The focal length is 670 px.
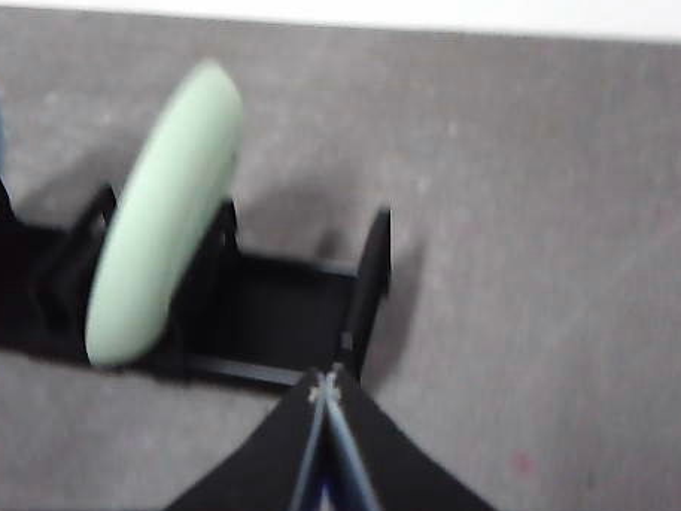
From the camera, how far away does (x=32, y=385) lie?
17.91 inches

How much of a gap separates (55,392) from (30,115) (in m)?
0.36

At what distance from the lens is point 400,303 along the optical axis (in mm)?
494

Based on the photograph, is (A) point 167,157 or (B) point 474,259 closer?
(A) point 167,157

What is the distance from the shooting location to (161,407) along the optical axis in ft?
1.44

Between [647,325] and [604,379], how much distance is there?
0.06 m

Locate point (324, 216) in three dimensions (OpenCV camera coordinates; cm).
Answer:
(-1.4, -3.3, 56.3)

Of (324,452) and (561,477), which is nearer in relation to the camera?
(324,452)

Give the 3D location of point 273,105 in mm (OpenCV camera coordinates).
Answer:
(-68, -153, 681)

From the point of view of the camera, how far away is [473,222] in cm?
54.8

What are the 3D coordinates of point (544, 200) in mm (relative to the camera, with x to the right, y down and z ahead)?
(169, -46, 562)

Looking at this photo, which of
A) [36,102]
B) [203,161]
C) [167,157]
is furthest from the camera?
[36,102]

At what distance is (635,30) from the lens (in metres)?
0.75

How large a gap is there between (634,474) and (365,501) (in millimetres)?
366

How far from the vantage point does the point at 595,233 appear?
532 mm

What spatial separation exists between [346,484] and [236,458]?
18 millimetres

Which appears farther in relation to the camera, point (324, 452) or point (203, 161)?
point (203, 161)

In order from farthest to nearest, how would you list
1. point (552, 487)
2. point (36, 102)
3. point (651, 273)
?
point (36, 102) → point (651, 273) → point (552, 487)

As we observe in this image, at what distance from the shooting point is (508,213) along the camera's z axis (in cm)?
55.4

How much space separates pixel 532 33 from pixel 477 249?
1.170 feet

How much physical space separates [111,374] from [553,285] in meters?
0.32

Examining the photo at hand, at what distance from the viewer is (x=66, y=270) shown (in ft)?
1.42

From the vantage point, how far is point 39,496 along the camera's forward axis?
15.68 inches
